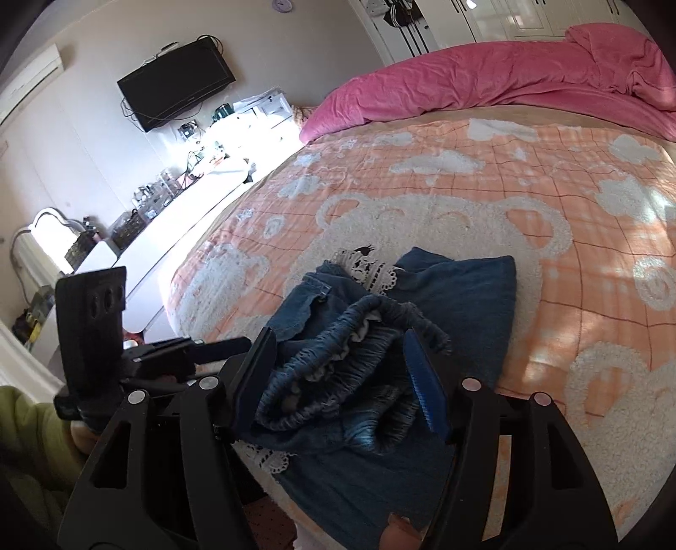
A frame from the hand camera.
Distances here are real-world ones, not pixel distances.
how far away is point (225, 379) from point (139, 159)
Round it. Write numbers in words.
one hundred eighty-seven centimetres
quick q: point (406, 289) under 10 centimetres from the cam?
nope
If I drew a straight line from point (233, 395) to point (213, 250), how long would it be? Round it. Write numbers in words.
fifty-five centimetres
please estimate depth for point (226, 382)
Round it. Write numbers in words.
eight centimetres
